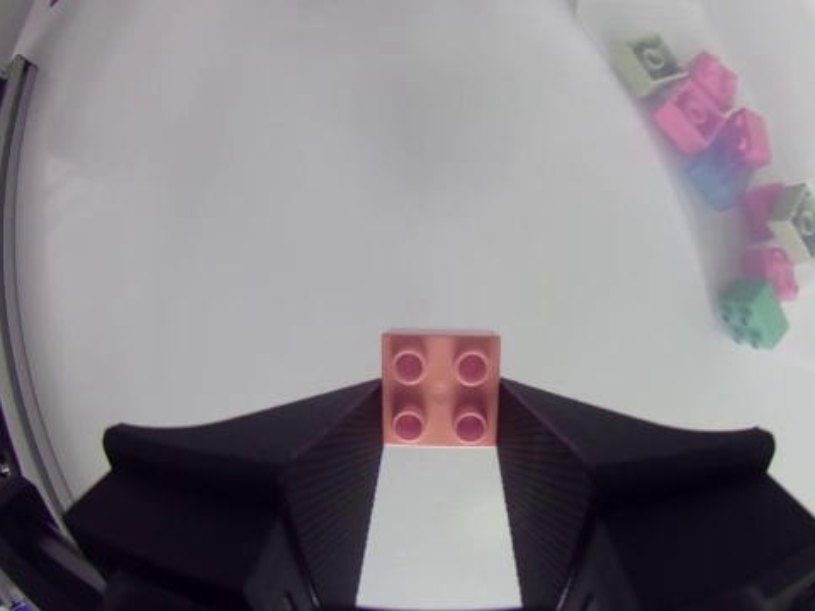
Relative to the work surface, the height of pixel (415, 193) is 0 cm.
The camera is 17 cm above the work surface.
